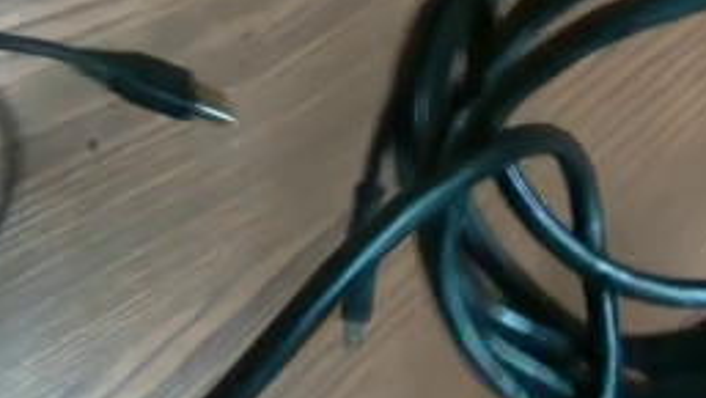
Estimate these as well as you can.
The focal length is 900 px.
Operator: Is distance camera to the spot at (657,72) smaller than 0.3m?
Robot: No.
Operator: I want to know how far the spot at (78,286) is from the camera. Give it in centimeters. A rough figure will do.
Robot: 34cm.
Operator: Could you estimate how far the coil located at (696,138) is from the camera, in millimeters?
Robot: 589mm.
